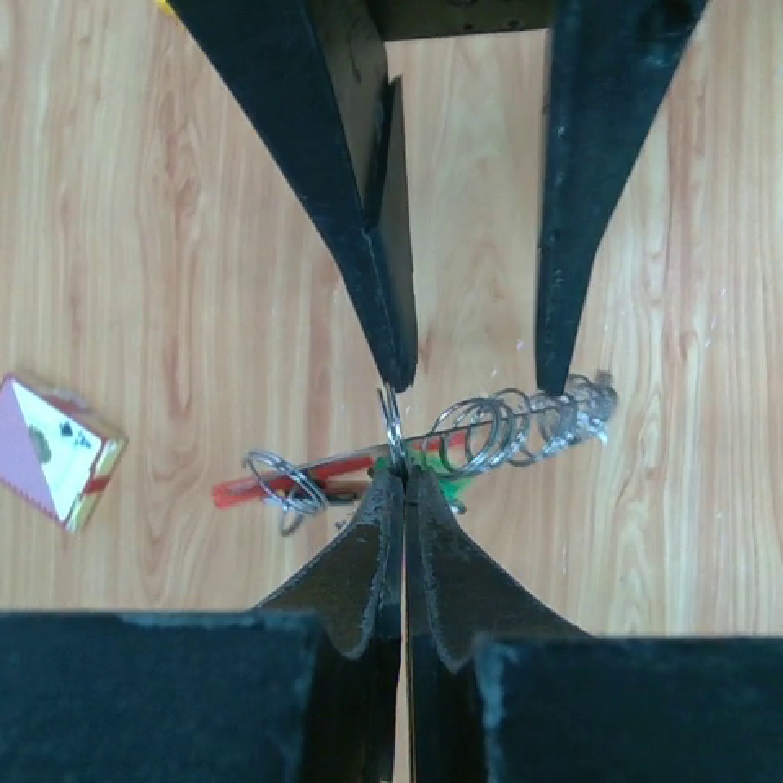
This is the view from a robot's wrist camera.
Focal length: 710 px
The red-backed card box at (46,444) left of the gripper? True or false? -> True.
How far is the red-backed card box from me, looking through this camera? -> 44.8 centimeters.
